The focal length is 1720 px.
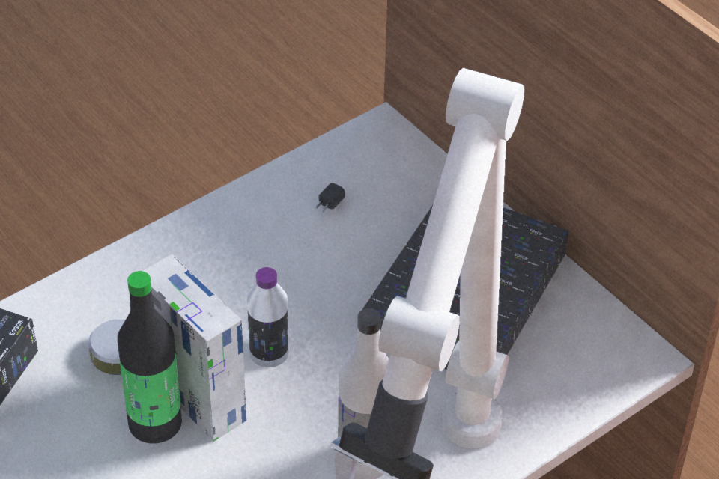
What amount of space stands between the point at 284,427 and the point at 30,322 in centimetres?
39.7

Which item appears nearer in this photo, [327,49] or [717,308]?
[717,308]

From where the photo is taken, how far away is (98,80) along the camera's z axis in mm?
4096

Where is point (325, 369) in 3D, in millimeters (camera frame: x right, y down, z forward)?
(-50, 190, 2518)

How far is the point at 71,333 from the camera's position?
2558mm

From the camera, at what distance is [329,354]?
253.8 cm

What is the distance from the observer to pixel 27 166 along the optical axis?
12.760 feet

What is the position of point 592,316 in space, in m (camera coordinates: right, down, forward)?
(0.352, 0.116, 2.598)

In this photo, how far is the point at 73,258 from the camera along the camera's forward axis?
12.127 ft

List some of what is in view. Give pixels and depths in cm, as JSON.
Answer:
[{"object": "box", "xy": [202, 347], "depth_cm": 228.7}]

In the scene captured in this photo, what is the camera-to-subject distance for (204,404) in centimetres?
238.3

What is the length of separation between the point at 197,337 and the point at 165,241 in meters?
0.435

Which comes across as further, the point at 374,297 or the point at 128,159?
the point at 128,159

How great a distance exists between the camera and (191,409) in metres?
2.432

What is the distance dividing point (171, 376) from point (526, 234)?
61.9 cm

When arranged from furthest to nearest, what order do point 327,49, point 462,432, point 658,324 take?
1. point 327,49
2. point 658,324
3. point 462,432

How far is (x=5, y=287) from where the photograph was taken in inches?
143.17

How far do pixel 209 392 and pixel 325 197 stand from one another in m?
0.496
